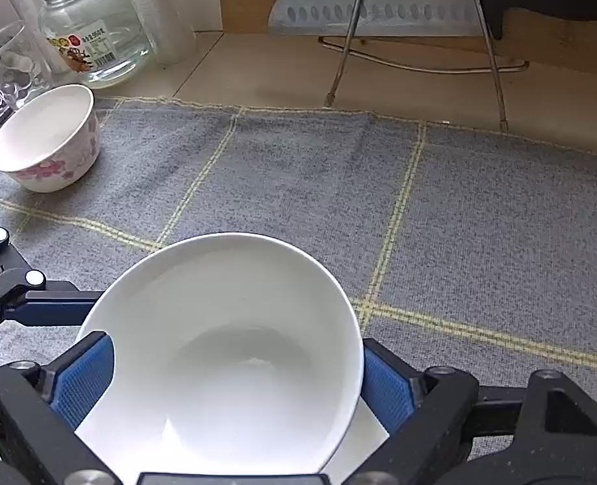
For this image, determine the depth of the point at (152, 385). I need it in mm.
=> 157
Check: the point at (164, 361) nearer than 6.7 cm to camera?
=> no
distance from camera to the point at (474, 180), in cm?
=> 31.6
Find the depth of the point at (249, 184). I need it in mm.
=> 352
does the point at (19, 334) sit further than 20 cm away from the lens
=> yes
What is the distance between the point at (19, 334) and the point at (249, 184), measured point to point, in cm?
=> 20.5
